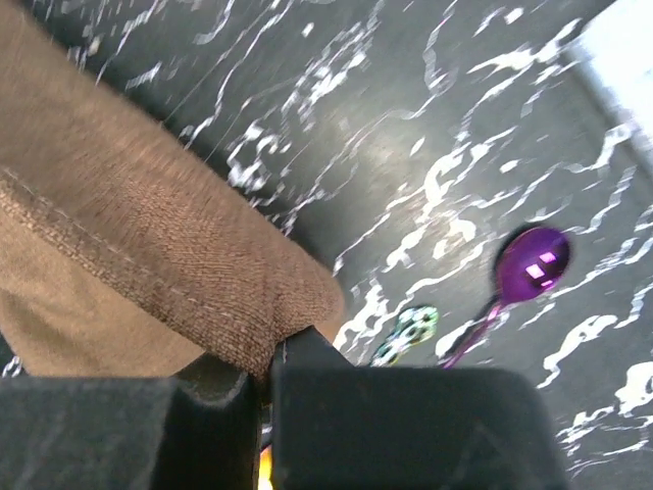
Operator: Range to the point at (328, 93), in millimeters? Leave out the unit.
Robot: 288
Operator: In this picture, how far from the camera is the point at (486, 166), in millimeters? Leave out the unit.
Robot: 290
Operator: What's the camera's distance to the point at (616, 178), in millimeters? Leave out the unit.
Robot: 286
Operator: How much distance separates the camera from the point at (521, 117), in millimeters? Leave out the unit.
Robot: 284
Operator: Please tell me the depth of the point at (199, 47) as seen from the camera. (Unit: millimeters) Leave out the unit.
Robot: 288
Operator: Could you estimate how far the point at (534, 331) is from the camera, in millimeters? Leave out the unit.
Robot: 305
Operator: From the camera, how far is the point at (329, 123), in millimeters? Leave out the unit.
Robot: 291
